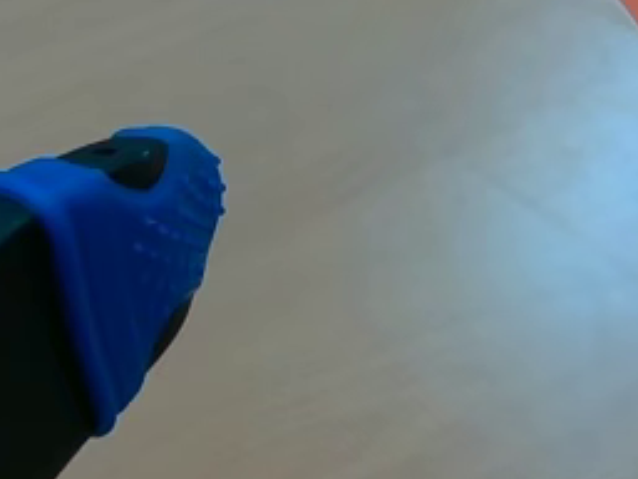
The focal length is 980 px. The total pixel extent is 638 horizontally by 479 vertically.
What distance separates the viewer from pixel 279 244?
339 mm

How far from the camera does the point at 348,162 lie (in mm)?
347

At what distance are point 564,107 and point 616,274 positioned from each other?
6.6 cm

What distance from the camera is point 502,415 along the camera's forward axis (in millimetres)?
296

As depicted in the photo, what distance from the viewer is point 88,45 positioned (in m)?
0.397

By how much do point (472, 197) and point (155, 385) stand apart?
0.118 m

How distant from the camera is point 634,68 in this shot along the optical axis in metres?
0.338

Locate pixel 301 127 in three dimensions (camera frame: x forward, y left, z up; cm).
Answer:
(35.8, 0.6, 4.1)

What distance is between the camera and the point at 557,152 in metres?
0.330

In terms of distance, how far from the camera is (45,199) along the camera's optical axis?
3.57 inches

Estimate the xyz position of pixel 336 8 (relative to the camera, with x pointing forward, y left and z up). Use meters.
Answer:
(0.379, -0.007, 0.090)

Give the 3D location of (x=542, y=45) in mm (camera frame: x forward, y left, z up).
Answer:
(350, -82, 71)

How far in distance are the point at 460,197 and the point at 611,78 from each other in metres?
0.072

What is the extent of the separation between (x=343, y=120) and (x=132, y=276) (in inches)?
10.23

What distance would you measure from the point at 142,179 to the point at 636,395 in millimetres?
224

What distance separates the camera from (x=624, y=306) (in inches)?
11.84

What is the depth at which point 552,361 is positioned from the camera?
0.982ft

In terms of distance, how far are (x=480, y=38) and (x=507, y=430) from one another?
5.79 inches
